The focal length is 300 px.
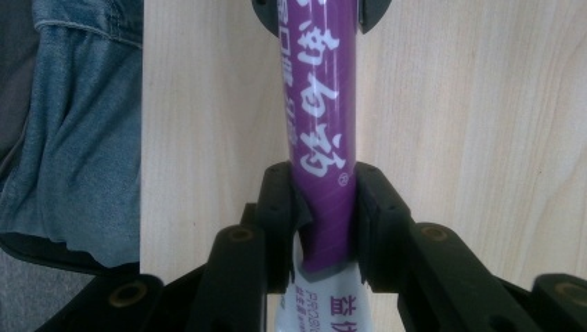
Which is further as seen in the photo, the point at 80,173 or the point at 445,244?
the point at 80,173

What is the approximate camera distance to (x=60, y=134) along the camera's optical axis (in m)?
0.214

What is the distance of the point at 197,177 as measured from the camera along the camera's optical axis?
7.16 inches

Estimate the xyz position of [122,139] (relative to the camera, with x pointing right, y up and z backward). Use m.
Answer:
(-0.130, 0.020, -0.228)

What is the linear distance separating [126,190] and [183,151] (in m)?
0.079

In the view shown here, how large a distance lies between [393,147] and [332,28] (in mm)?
122

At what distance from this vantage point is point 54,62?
0.198 m

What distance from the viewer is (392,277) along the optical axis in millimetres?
74

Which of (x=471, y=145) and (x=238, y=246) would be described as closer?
(x=238, y=246)

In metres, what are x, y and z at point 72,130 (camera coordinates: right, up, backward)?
(-0.159, 0.025, -0.216)

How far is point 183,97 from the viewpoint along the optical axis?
0.175m

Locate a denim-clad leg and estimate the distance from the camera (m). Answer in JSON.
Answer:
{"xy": [69, 139], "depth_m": 0.216}

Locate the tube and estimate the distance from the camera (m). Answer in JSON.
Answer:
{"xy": [321, 103], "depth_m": 0.070}

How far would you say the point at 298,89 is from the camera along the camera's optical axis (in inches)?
2.77

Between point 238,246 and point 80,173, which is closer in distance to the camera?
point 238,246

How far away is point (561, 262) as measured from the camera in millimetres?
181

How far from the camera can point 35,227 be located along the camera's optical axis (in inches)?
10.43

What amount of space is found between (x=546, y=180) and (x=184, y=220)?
217mm

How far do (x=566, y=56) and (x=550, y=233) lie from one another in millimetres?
102
